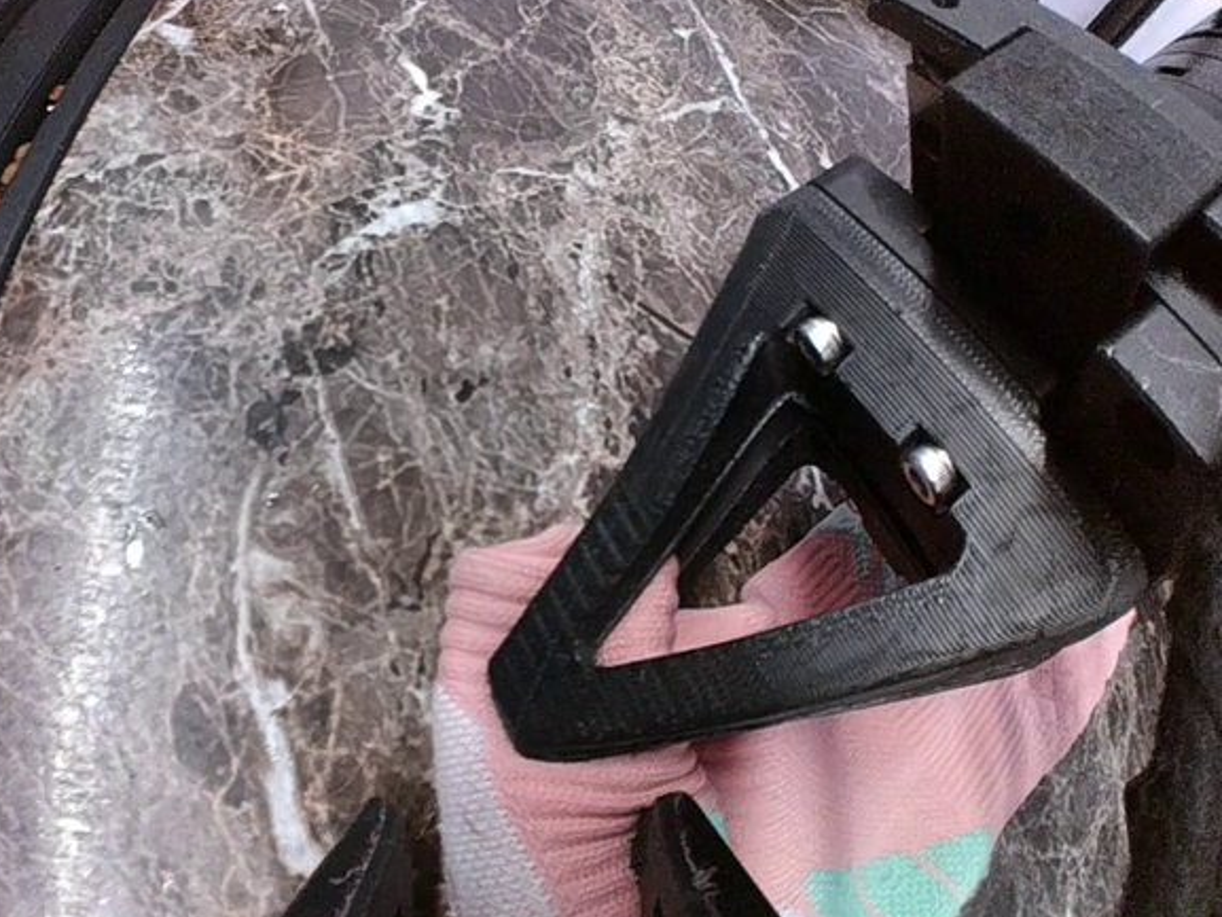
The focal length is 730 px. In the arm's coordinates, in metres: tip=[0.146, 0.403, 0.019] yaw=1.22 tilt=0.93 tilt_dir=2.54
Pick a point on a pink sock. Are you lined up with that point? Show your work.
Pink sock: pixel (536, 833)
Spot straight below the gripper: (527, 830)
Offset right in the image ≈ 0.001 m
Offset up in the image ≈ 0.000 m
Image right, in the arm's axes = (cos(yaw), sin(yaw)) = (cos(1.22), sin(1.22)) = (0.344, 0.939)
Image up, in the arm's axes = (-sin(yaw), cos(yaw)) = (-0.939, 0.344)
Move = offset right × image right + offset up × image up = 0.001 × (0.344, 0.939) + 0.000 × (-0.939, 0.344) = (0.000, 0.001) m
Target = tip + move = (0.146, 0.403) + (0.000, 0.001) = (0.146, 0.404) m
Length of the move = √(0.000² + 0.001²) = 0.001 m
Lined up (within 0.02 m)? 0.001 < 0.02, so yes
